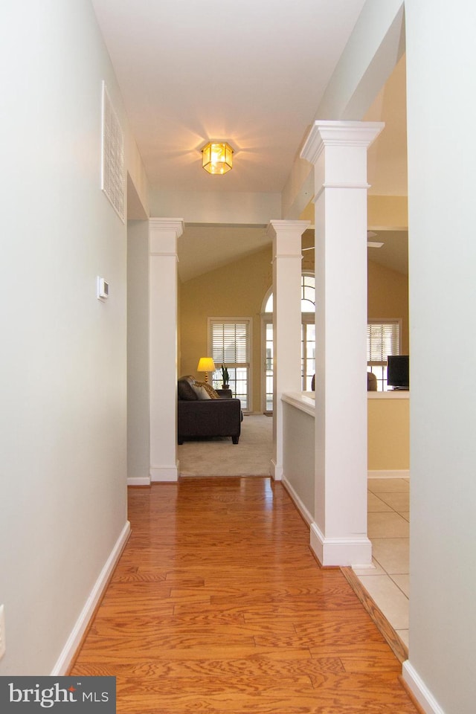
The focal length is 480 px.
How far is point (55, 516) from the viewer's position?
5.23ft

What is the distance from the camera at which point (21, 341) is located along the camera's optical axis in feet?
4.25

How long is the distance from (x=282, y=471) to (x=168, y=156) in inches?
113

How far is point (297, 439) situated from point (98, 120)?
2.54 metres

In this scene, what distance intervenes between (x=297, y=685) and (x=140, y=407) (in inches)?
112

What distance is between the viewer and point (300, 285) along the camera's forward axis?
4535mm

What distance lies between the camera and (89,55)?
2.08 metres

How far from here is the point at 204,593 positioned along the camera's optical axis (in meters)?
2.30

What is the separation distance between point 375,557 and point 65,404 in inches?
78.1

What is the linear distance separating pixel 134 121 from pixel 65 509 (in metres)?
2.56

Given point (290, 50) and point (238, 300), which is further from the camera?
point (238, 300)

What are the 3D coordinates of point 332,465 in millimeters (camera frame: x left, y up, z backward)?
(-514, -591, -2600)

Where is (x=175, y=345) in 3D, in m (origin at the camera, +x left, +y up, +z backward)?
(0.57, 0.10, -4.32)

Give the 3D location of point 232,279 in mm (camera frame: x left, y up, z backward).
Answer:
(116, 1620, -9922)

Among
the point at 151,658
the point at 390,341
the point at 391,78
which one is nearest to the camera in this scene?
the point at 151,658

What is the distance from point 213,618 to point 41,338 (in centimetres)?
144

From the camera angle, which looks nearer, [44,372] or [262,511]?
[44,372]

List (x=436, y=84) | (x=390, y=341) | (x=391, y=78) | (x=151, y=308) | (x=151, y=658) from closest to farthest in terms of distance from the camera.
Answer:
(x=436, y=84), (x=151, y=658), (x=391, y=78), (x=151, y=308), (x=390, y=341)

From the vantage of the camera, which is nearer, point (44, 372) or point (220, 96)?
point (44, 372)

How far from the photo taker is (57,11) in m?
1.63

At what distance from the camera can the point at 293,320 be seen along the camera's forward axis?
4461 millimetres

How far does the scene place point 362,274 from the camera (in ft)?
8.63

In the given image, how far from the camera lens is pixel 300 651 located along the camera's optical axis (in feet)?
6.08
